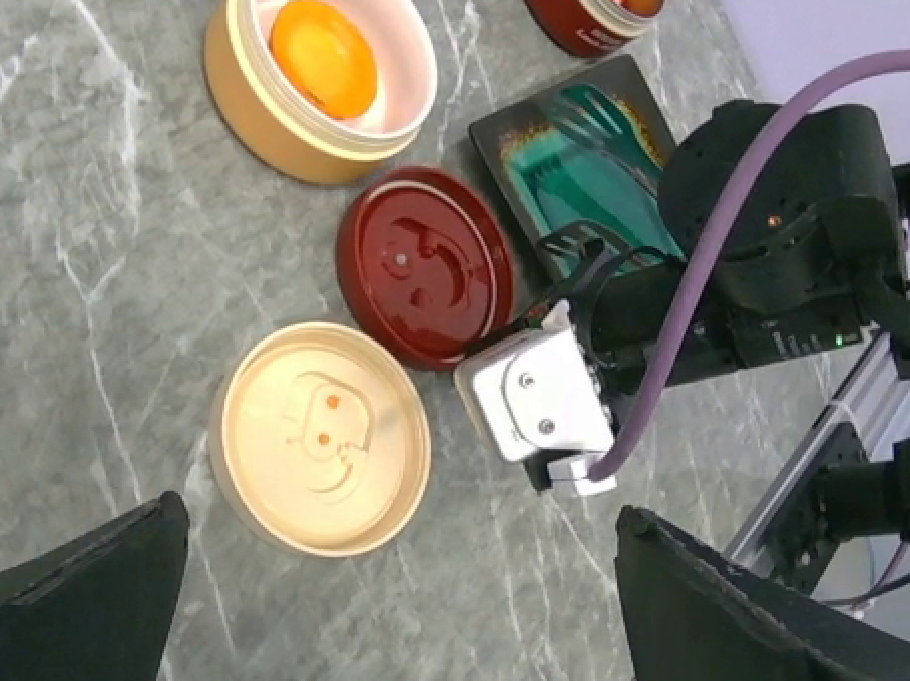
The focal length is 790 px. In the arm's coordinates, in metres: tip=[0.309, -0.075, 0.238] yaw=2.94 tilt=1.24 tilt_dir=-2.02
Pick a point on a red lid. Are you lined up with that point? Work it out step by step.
Red lid: pixel (421, 251)
Spot straight below the gripper: (101, 585)
Offset right in the image ≈ 0.149 m
Offset up in the image ≈ 0.198 m
Image right, in the arm's axes = (cos(yaw), sin(yaw)) = (cos(2.94), sin(2.94)) = (-0.980, 0.200)
Image up, in the arm's axes = (-sin(yaw), cos(yaw)) = (-0.200, -0.980)
Move = offset right × image right + offset up × image up = 0.149 × (-0.980, 0.200) + 0.198 × (-0.200, -0.980) = (-0.186, -0.164) m
Goal = tip + move = (0.309, -0.075) + (-0.186, -0.164) = (0.123, -0.239) m
Length of the move = √((-0.186)² + (-0.164)²) = 0.248 m
Lined up (within 0.02 m)? 0.248 ≥ 0.02, so no
